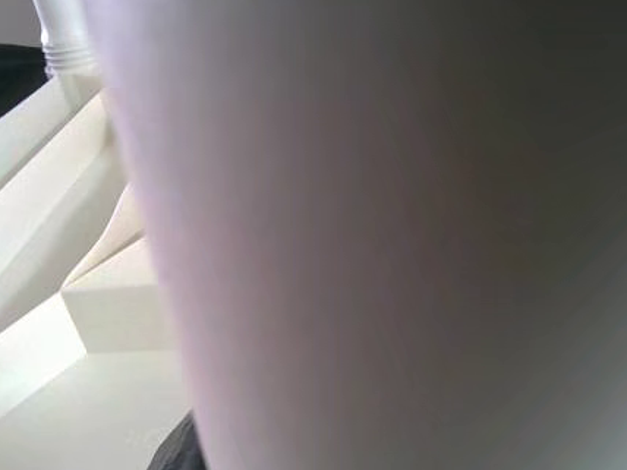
- Euclidean distance the leg located at (485, 264) to point (270, 306): 2.2 cm
- the leg located at (485, 264) camera range: 5.2 cm
- measured depth of point (589, 456): 5.7 cm
- depth at point (567, 210): 5.0 cm
- point (589, 456) → point (550, 359) length: 1.3 cm
